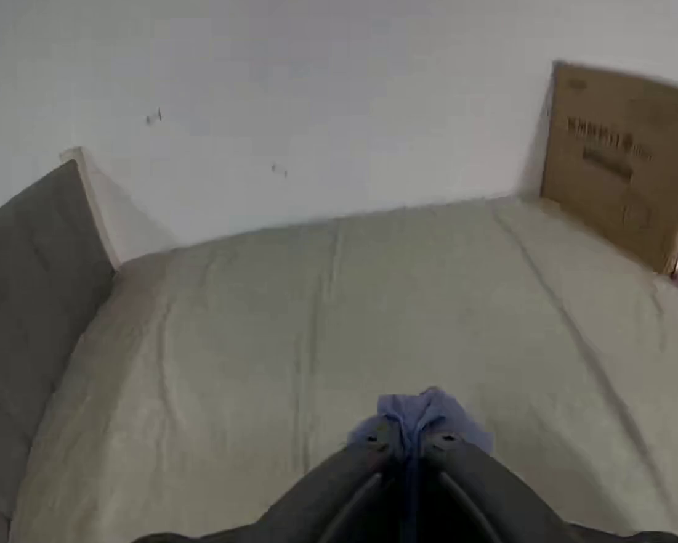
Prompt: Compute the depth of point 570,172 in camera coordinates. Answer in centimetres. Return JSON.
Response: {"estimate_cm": 96.6}

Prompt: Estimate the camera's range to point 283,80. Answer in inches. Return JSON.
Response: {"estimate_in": 33.6}

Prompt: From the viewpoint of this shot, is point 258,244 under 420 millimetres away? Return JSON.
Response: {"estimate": false}

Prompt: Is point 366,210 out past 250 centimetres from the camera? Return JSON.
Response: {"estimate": false}

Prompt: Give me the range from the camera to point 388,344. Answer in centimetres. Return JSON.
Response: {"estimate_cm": 59.4}

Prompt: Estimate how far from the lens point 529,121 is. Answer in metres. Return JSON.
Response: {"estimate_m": 1.009}

